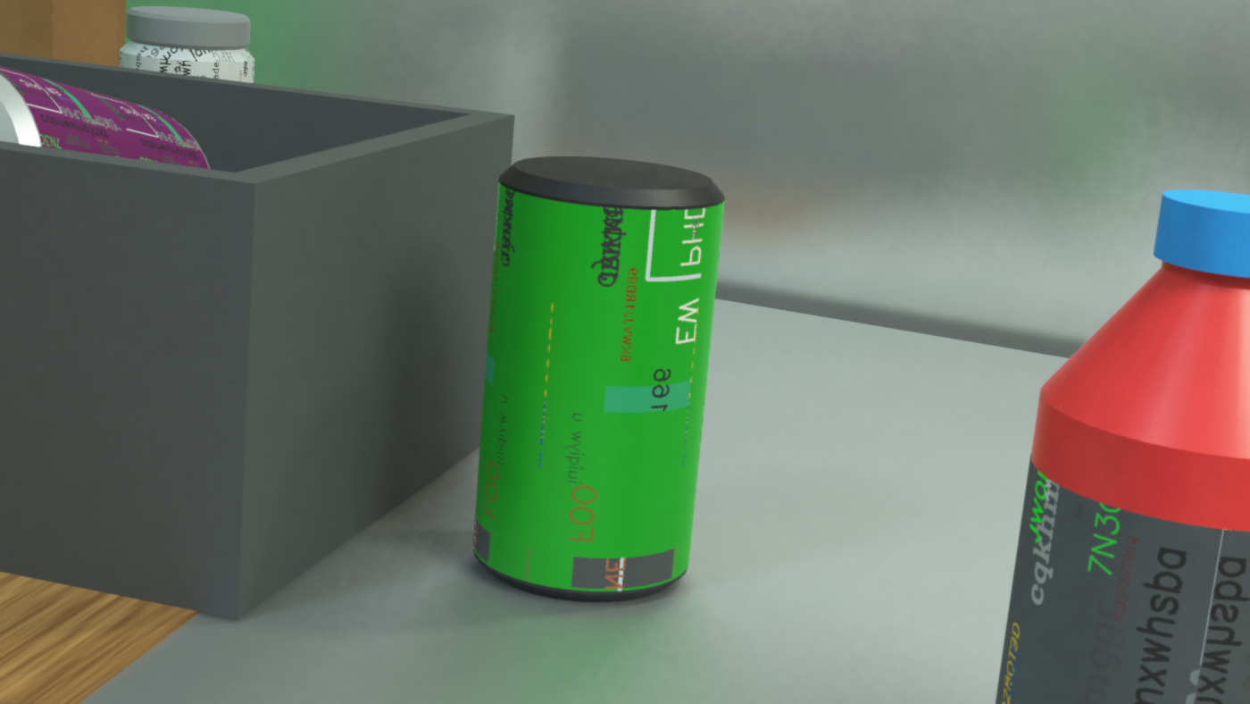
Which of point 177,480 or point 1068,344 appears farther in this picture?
point 1068,344

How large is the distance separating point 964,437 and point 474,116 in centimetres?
24.4

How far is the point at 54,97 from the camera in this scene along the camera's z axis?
0.582 meters

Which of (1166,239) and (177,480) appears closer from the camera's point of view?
(1166,239)

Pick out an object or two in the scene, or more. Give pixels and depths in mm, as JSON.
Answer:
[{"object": "can", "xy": [595, 375], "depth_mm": 535}]

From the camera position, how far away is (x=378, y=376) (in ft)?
1.936

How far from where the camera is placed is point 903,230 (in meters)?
0.966

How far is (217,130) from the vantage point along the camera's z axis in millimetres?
699

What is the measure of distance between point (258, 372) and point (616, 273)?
0.332ft

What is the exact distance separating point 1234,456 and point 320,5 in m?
0.785

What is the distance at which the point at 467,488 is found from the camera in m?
0.648

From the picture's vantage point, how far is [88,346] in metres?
0.514

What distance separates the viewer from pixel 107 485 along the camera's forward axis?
52.2 cm

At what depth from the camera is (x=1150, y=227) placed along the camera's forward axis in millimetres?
919

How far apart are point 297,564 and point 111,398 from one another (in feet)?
0.247

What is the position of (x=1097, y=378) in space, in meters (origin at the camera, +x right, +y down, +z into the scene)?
(0.098, 0.005, 0.395)

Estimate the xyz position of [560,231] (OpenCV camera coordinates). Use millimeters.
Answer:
(-18, -33, 528)

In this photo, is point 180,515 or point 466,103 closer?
point 180,515
